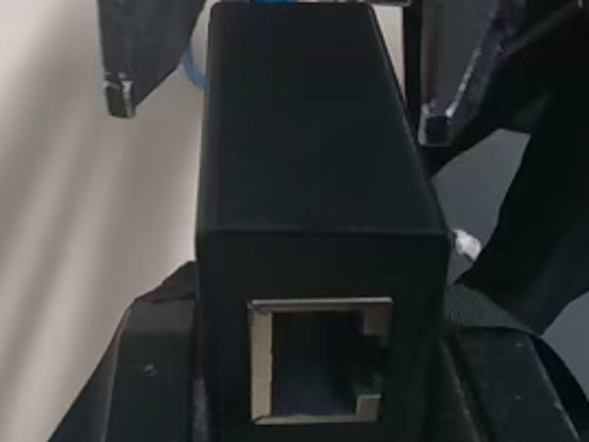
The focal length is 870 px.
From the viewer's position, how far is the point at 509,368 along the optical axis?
0.074m

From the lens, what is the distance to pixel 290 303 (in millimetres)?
71

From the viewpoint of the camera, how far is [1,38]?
0.322 metres

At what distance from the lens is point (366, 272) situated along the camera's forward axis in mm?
70

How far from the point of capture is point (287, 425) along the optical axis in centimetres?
7.6

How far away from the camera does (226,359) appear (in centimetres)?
7.4

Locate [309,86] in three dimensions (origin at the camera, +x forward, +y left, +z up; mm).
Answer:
(91, -1, 14)

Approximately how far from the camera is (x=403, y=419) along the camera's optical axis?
0.076 metres

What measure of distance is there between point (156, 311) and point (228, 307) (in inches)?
0.42

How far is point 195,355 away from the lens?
2.98 inches

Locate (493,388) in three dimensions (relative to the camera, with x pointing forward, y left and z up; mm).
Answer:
(71, -16, -13)

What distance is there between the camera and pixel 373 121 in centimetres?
8.5

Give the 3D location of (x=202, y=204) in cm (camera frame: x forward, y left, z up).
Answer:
(7.2, 0.8, 0.1)
